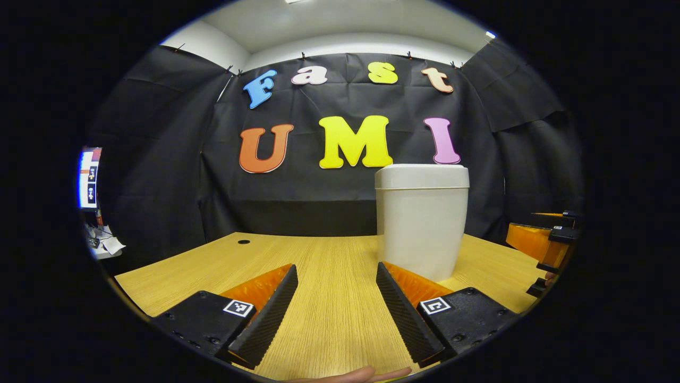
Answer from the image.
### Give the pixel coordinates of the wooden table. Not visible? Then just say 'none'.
column 329, row 266

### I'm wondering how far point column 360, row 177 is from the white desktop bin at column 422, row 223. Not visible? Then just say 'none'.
about 47.5 cm

